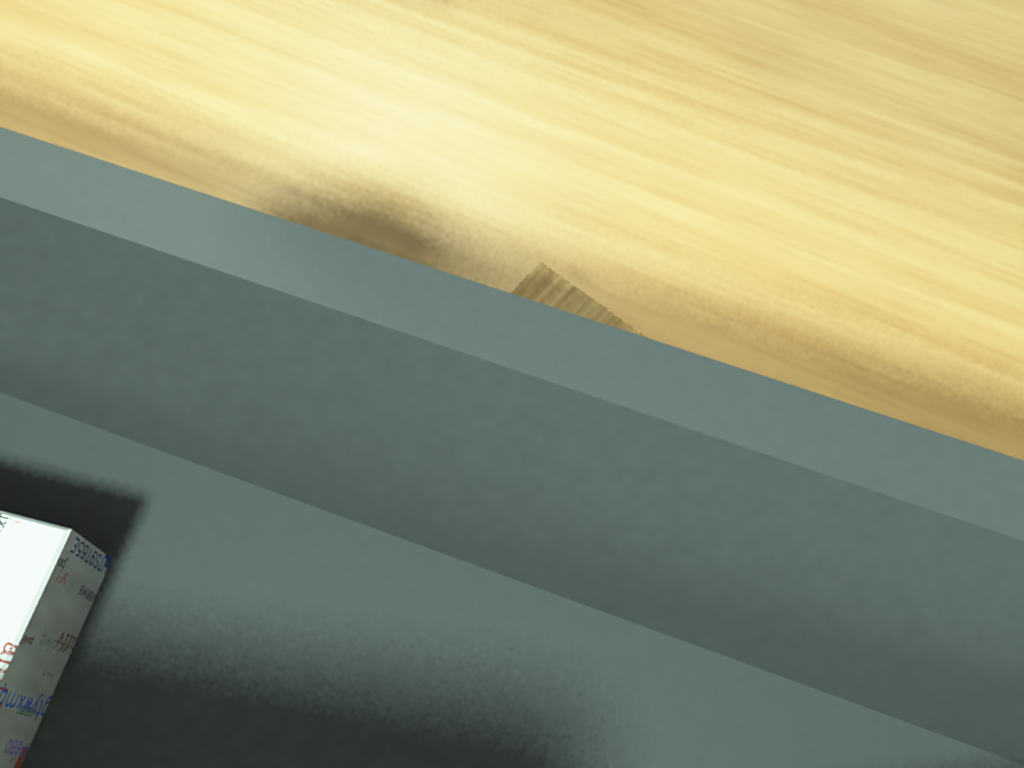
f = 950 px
Estimate how far the spot at pixel (385, 560) lies from the spot at pixel (392, 246) in the physical scene. Report lengths in m.
0.096
What is the distance between the spot at pixel (671, 735) and the spot at pixel (445, 236), measured point to point (m)?
0.152
distance from the spot at pixel (9, 599) to the spot at pixel (839, 718) (m)?
0.190
How far back from the lens is the spot at pixel (845, 700) (m)?
0.227
